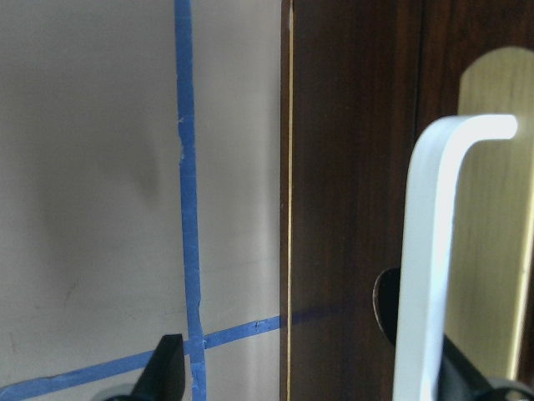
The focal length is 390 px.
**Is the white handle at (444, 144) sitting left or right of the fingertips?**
right

